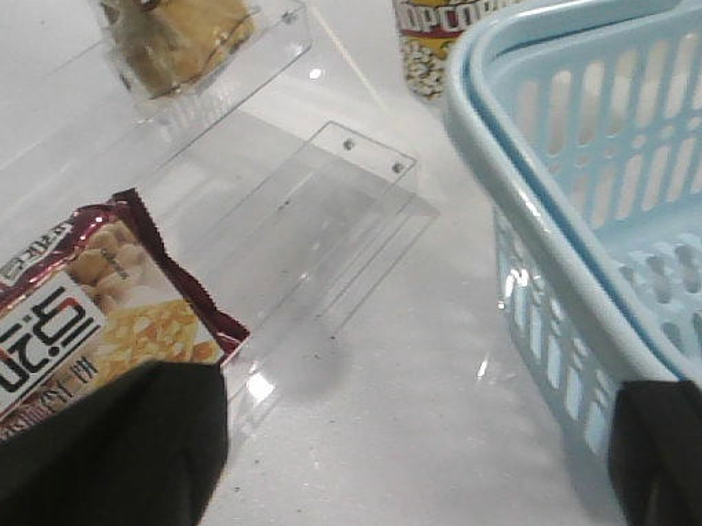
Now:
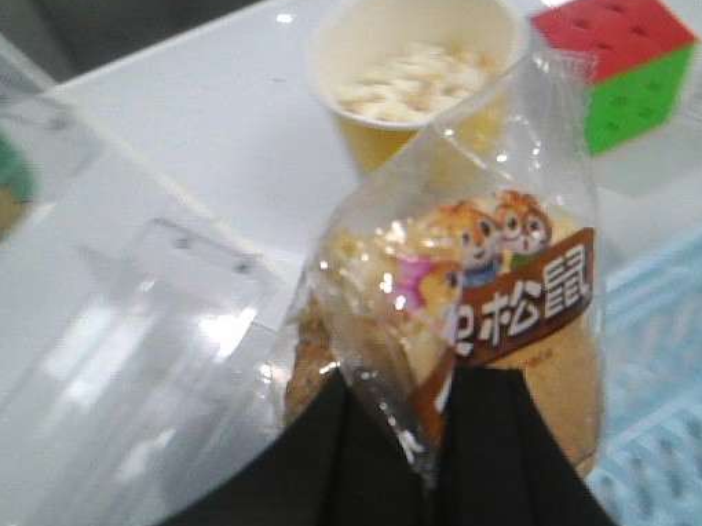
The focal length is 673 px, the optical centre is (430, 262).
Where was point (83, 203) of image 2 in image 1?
hidden
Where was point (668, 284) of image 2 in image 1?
[676, 9]
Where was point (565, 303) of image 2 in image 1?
moved
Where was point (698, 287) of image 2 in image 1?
[701, 31]
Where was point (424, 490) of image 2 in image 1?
on the gripper
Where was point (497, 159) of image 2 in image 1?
out of view
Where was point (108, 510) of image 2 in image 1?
hidden
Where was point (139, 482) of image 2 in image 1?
hidden
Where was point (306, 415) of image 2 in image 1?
on the gripper
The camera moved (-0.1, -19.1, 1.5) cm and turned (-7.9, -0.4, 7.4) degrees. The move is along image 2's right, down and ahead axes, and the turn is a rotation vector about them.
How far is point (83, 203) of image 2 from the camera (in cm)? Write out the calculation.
Match in image 1: hidden, so can't triangulate
Depth: about 58.2 cm
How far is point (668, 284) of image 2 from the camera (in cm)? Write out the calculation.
Match in image 1: (676, 9)
Lens distortion: small
Without the rotation = (676, 9) rotated by (7.9, 0.4, -7.4) degrees = (655, -137)
Parallax in y = -137 - 284 = -421 px
Pixels from centre = -137 - 262 = -399 px
Depth = (focal length * move down - pixels from centre * move ahead) / parallax = (673 * (-19.1) - (-399) * 1.5) / (-421) = (-12854.3 - (-598.5)) / (-421) = -12255.8 / (-421) = 29.1 cm
